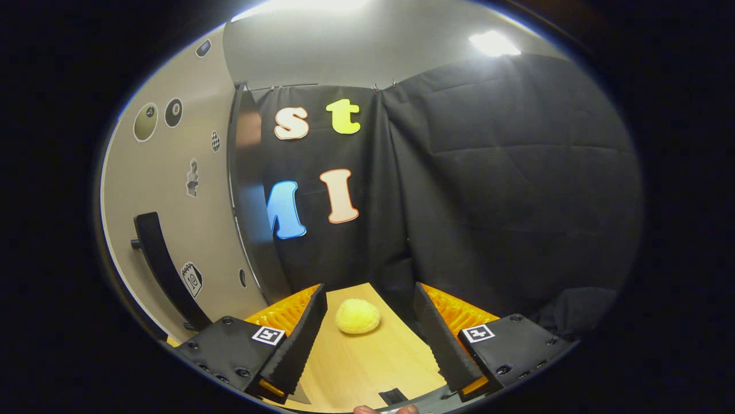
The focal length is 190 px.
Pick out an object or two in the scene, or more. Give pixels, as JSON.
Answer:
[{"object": "black handle", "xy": [163, 270]}]

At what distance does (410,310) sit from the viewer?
94.8 cm

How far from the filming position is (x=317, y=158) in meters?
0.915

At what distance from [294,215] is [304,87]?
90.1cm

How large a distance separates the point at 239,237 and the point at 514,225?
2.928 feet

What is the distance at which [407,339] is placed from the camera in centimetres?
47.7

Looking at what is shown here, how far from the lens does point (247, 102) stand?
350mm

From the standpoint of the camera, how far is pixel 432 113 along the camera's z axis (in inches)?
31.05

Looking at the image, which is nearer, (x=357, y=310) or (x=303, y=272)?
(x=357, y=310)

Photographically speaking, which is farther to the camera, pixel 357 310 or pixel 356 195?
pixel 356 195

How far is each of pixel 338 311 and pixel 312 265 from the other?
386 mm

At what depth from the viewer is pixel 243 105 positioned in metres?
0.321

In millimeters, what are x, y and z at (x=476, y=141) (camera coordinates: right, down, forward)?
(467, -343, 641)

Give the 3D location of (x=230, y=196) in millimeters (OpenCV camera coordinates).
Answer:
(-303, -38, 321)

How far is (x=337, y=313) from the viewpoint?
594 mm

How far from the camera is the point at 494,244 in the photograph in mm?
626

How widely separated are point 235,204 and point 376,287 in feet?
3.253

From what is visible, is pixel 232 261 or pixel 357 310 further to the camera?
pixel 357 310
